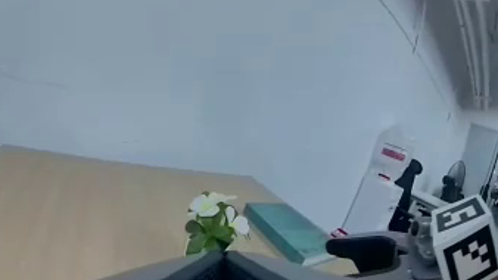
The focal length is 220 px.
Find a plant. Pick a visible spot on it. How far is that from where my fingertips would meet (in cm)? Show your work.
Where the fingertips would meet: at (234, 251), depth: about 11.0 cm
Plant: at (214, 220), depth: about 32.7 cm
Forward = object depth - fingertip depth = 32.7 - 11.0 = 21.7 cm
Right of the fingertips: about -1.5 cm
Down from the fingertips: about 5.5 cm
Straight-line distance = sqrt(forward^2 + right^2 + down^2) = sqrt(21.7^2 + (-1.5)^2 + 5.5^2) = 22.4 cm
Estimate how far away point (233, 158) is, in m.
1.030
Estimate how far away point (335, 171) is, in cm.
145.4
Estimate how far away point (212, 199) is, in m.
0.358
